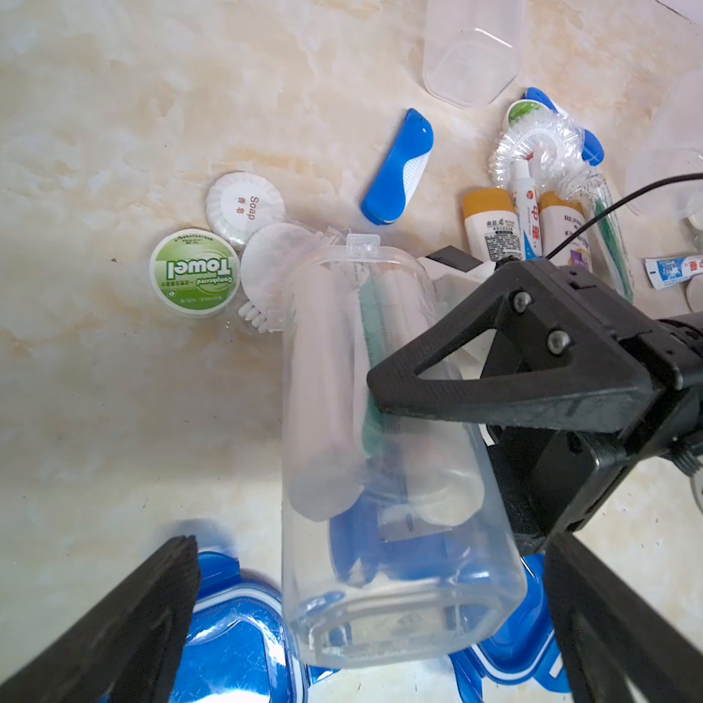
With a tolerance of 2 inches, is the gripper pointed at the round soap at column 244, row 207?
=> no
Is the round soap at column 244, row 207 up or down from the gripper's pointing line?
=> up
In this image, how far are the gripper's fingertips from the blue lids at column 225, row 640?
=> 5.7 inches
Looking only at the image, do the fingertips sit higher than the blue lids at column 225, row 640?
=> yes
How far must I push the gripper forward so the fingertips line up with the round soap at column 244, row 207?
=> 7.2 inches
